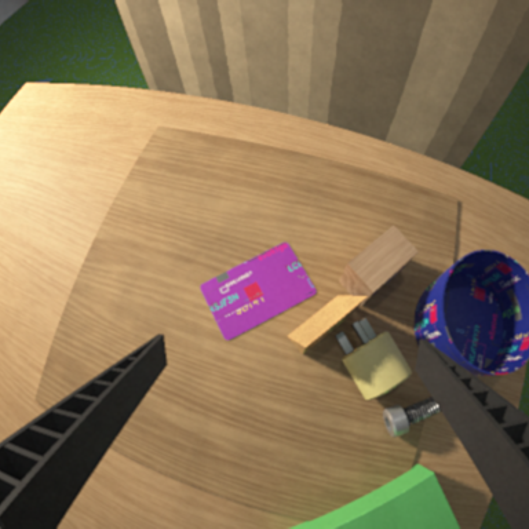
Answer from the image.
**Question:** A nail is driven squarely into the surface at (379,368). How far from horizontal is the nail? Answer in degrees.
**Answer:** 87

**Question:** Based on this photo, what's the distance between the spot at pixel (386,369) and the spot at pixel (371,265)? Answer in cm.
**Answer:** 7.7

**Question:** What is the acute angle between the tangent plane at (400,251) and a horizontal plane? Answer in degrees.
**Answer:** 0

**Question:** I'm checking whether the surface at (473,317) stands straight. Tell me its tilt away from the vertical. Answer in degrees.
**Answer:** 90

